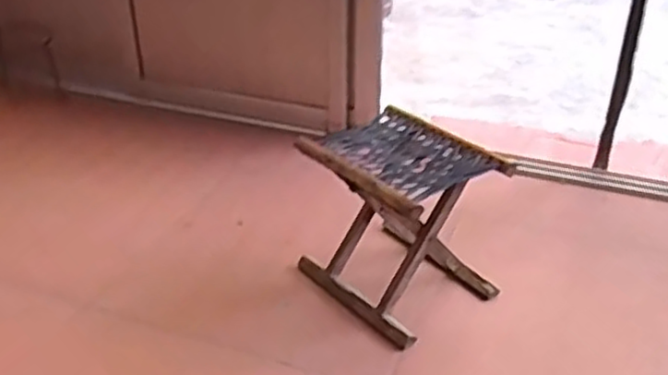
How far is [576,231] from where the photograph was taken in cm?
153.2

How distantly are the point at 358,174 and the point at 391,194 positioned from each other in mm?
95

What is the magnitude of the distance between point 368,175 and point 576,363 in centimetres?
46.9

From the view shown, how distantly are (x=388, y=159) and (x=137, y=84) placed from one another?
1006 millimetres

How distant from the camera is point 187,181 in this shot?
1760 mm

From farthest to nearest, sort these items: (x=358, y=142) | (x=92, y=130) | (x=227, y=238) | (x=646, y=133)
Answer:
(x=646, y=133), (x=92, y=130), (x=227, y=238), (x=358, y=142)

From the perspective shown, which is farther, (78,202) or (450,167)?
(78,202)

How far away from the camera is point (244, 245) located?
1527 mm

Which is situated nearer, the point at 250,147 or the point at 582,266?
the point at 582,266

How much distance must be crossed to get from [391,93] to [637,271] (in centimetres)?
120.4

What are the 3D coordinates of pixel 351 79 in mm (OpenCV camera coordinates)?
(47, -278, 1869)

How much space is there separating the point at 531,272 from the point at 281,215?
551 mm

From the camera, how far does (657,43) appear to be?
256.1 centimetres

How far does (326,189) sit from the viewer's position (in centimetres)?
165.2

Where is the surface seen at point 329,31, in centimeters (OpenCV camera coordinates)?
(-1.0, -39.3, 182.5)

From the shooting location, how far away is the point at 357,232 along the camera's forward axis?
140.8 centimetres

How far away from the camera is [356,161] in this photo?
1.29m

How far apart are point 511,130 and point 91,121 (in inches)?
48.51

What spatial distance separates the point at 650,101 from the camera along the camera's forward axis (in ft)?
7.64

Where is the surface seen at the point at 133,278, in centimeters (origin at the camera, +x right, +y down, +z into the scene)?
(-38.5, 17.4, 138.8)

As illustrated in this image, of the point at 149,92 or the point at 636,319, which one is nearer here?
the point at 636,319

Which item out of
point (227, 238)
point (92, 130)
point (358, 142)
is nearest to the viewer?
point (358, 142)

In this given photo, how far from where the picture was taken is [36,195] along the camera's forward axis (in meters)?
1.73
